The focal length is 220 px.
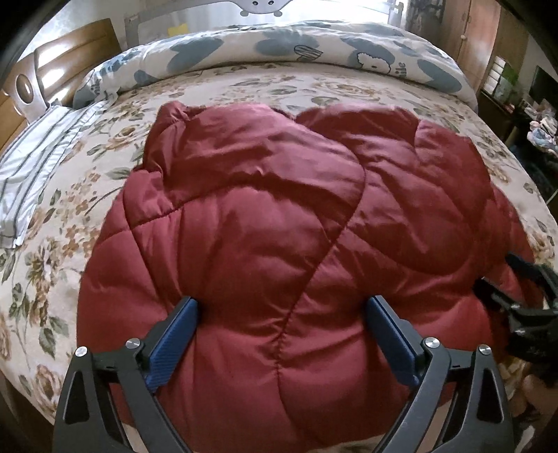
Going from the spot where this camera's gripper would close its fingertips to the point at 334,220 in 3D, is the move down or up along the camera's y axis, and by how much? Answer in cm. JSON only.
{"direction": "up", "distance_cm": 4.4}

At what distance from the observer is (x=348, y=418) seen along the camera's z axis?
3.14 inches

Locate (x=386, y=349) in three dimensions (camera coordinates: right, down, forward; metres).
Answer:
(0.051, 0.054, 0.085)

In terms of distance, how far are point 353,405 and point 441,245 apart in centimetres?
11.6

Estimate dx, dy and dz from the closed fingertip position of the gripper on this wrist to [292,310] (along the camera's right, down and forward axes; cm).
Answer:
(0.7, 0.5, -1.7)

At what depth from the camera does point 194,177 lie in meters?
0.154

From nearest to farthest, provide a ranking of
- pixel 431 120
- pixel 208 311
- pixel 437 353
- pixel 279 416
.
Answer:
1. pixel 437 353
2. pixel 279 416
3. pixel 208 311
4. pixel 431 120

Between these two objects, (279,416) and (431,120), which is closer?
(279,416)

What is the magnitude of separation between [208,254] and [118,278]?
6.7cm

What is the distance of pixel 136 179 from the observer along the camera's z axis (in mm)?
155

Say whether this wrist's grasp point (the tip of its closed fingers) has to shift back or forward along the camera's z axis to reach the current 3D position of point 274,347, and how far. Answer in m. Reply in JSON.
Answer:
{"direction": "back", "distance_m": 0.025}

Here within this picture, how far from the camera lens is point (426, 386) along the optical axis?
0.045 meters

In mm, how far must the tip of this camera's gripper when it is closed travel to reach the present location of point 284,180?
73

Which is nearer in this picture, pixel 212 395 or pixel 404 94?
pixel 212 395

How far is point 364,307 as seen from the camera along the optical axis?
0.117 metres

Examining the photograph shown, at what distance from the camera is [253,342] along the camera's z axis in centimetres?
10.7

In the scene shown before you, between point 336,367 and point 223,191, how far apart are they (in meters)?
0.129

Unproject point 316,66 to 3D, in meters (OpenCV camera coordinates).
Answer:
(0.144, -0.672, 0.671)

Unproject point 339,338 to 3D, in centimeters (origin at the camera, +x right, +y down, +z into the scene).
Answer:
(3.2, 5.5, 10.7)

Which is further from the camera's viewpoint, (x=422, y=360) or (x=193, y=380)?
(x=193, y=380)

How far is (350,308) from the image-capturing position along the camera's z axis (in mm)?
115

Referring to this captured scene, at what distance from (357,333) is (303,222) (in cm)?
7.2

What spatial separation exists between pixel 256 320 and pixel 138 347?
0.064 m

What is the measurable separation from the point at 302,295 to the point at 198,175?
4.44 inches

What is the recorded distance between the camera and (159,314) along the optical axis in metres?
0.111

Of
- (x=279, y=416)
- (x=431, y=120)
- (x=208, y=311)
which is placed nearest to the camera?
(x=279, y=416)

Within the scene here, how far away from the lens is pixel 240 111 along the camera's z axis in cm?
18.1
